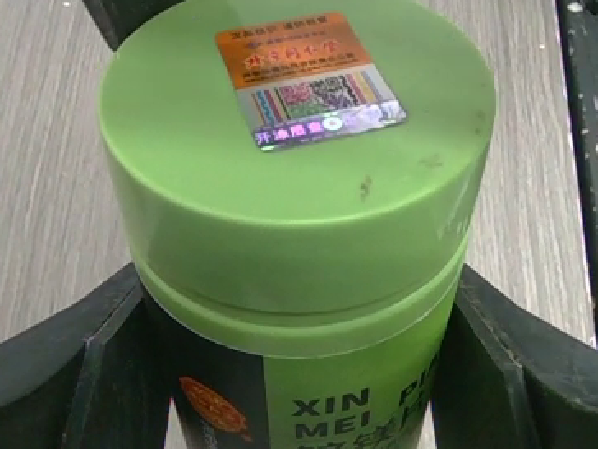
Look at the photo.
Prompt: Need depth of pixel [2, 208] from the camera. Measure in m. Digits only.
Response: 0.367

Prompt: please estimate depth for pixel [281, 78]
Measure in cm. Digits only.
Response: 9.0

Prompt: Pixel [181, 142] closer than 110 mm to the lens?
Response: yes

